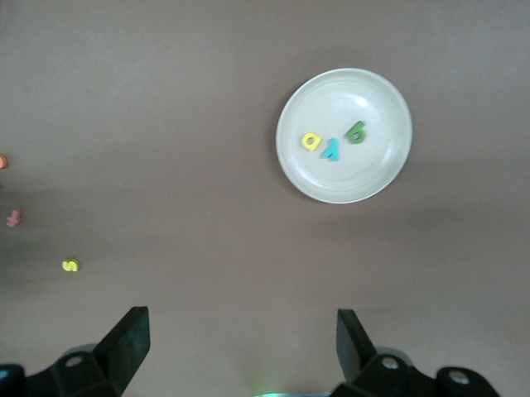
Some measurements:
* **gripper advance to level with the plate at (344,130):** 33.9 centimeters.
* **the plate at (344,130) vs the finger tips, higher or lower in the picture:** Higher.
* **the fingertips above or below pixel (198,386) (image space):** Above.
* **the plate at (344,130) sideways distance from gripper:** Right: 13.2 centimeters.
